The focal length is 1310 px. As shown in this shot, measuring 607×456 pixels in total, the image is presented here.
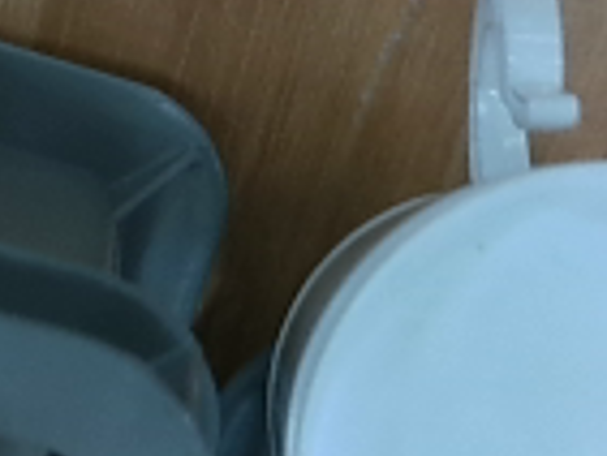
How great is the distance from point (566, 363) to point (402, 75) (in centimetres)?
12.3

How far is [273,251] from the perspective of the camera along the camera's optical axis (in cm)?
27.2

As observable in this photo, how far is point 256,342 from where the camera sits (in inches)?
11.05

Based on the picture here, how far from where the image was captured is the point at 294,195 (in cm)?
26.8

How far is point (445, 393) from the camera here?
145 millimetres

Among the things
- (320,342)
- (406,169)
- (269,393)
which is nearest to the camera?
(320,342)

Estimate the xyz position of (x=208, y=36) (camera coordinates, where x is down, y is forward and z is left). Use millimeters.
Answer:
(-37, 254, 18)

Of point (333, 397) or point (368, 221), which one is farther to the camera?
point (368, 221)

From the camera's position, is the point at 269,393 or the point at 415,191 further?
the point at 415,191

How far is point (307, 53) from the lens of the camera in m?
0.256

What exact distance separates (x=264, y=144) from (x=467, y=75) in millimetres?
42

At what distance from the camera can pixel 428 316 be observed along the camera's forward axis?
0.470 feet

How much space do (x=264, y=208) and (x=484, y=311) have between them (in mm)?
128

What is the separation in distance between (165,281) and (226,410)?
0.093ft

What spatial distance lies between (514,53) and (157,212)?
0.098 metres

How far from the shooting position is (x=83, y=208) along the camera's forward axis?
0.756 ft

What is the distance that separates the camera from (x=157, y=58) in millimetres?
255

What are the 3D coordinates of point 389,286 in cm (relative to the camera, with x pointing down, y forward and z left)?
(0.6, 14.0, -0.9)

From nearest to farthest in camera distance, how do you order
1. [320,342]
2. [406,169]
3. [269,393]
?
[320,342]
[269,393]
[406,169]

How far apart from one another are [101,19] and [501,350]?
0.134m

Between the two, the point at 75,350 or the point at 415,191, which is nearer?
the point at 75,350

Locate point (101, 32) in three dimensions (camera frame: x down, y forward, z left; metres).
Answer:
(-0.037, 0.253, 0.039)

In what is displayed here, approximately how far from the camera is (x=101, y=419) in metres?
0.152
